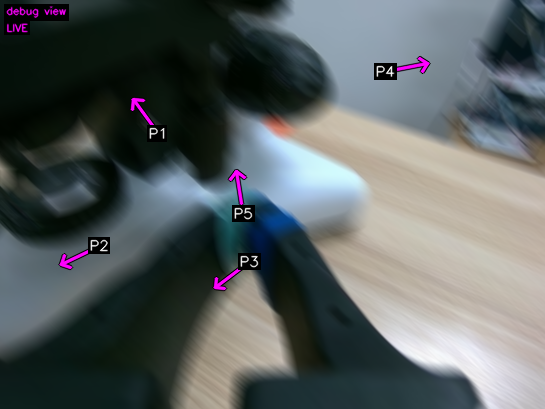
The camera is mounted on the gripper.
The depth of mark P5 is 0.253m.
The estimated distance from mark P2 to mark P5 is 0.128m.
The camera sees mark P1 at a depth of 0.170m.
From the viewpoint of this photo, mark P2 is 0.170m away.
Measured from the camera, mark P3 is 0.112m away.
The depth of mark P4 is 1.120m.
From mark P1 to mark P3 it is 0.113m.
